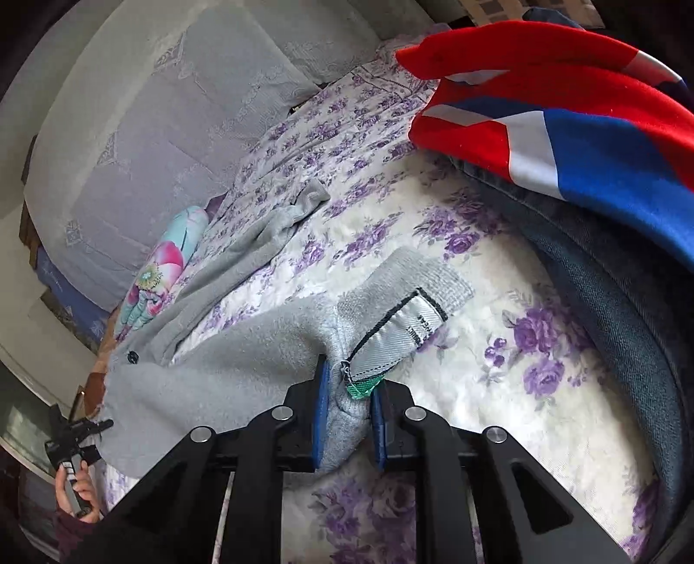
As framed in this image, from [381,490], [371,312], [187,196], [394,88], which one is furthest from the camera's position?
[187,196]

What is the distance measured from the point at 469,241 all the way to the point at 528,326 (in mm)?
65

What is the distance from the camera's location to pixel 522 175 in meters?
0.10

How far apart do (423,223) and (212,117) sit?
837 mm

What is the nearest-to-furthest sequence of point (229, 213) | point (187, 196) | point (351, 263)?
point (351, 263) < point (229, 213) < point (187, 196)

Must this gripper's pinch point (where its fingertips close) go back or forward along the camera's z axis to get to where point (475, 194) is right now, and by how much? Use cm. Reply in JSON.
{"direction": "forward", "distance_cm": 3.1}

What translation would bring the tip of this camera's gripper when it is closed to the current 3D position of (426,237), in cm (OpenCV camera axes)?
(4.9, -7.4, 3.5)

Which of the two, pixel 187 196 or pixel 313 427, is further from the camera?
pixel 187 196

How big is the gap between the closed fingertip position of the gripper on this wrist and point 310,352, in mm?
22

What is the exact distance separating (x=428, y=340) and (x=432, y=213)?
100 mm

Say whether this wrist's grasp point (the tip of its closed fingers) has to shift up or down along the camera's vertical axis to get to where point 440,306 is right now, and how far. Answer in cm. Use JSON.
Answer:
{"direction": "up", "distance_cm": 3.2}

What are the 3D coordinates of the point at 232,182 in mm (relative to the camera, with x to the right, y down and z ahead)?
(-402, -392, 805)

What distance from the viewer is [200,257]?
659 millimetres

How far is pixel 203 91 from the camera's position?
55.6 centimetres

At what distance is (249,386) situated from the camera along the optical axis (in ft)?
0.50

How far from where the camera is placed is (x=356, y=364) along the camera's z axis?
113 mm

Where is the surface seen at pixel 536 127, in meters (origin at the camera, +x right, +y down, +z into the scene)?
(0.097, -0.087, 0.091)

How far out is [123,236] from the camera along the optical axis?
2.716 ft

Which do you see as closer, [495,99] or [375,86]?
[495,99]

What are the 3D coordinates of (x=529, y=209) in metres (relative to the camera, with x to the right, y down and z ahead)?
(0.086, -0.041, 0.101)

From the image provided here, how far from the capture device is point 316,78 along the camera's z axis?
580 millimetres

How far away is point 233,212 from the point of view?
2.317 ft

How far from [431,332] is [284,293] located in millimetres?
161

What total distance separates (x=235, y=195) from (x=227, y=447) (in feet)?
2.70

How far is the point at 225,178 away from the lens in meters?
0.80

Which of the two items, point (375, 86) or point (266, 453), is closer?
point (266, 453)

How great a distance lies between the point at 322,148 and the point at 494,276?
1.767 ft
